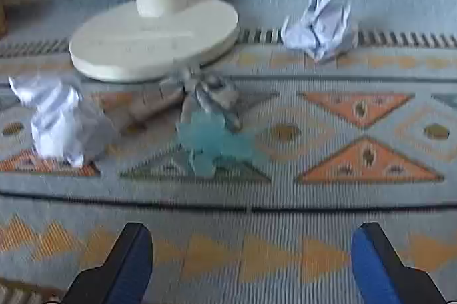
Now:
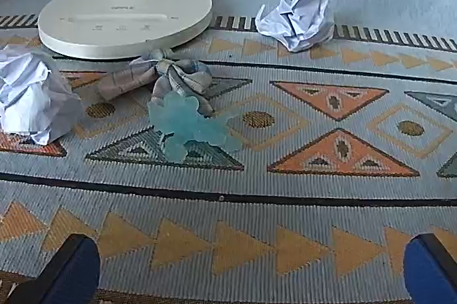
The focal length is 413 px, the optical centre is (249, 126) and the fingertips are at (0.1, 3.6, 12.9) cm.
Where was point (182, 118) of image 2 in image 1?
[210, 134]
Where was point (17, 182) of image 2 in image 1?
[55, 202]
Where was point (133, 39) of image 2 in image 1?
[161, 59]
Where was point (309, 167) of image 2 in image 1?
[334, 176]
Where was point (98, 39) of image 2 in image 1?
[128, 61]
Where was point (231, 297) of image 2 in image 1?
out of view
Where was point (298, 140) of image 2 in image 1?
[325, 150]
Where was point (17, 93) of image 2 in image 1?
[50, 119]
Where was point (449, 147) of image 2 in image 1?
out of view
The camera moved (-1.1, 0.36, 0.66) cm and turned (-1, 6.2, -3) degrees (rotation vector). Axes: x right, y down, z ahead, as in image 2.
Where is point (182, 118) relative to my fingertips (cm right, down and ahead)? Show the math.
Same point in image 1: (210, 134)
Lens distortion: small
Without the rotation = (210, 134) rotated by (1, -6.2, 3) degrees = (164, 124)
Parallax in x = 164 − 182 = -18 px
Pixels from centre = 164 − 249 = -85 px
Depth = (focal length × move right − pixels from centre × move ahead) / parallax = (413 × (-1.1) − (-85) × 0.66) / (-18) = (-454.3 − (-56.1)) / (-18) = -398.2 / (-18) = 22.1 cm
Right of the camera = (x − centre x) × depth / focal length = (182 − 249) × 22.1 / 413 = -3.6 cm
Down from the camera = (y − centre y) × depth / focal length = (118 − 126) × 22.1 / 413 = -0.4 cm
Offset = (right, down, depth) − fingertips = (-3.6, -0.4, 22.1) − (0.1, 3.6, 12.9) = (-3.7, -4.0, 9.2) cm
Would closing now pinch that exact spot? no
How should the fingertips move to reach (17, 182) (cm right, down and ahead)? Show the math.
Same point in image 1: (55, 202)
Lens distortion: too large to triangulate
Depth ≈ 19.6 cm
Right of the camera ≈ -12.5 cm
Down from the camera ≈ 3.0 cm
Offset = (right, down, depth) − fingertips = (-12.5, 3.0, 19.6) − (0.1, 3.6, 12.9) = (-12.6, -0.6, 6.7) cm
Would closing now pinch that exact spot? no
